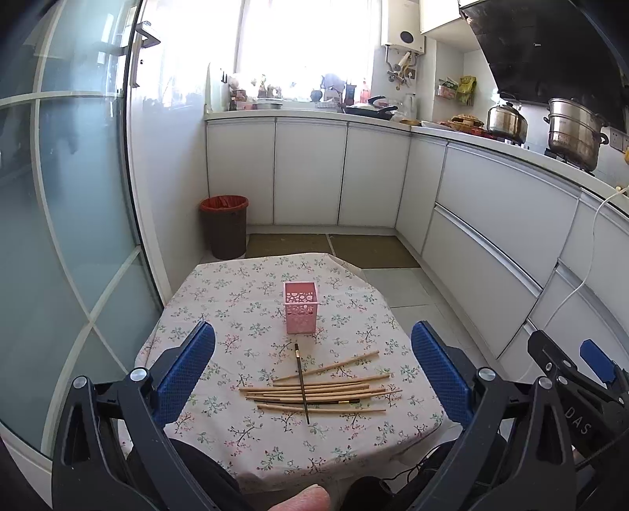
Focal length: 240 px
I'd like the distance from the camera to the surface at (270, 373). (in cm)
45 cm

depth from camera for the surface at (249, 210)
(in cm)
144 cm

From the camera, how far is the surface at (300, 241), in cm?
151 cm

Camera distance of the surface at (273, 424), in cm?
35 cm

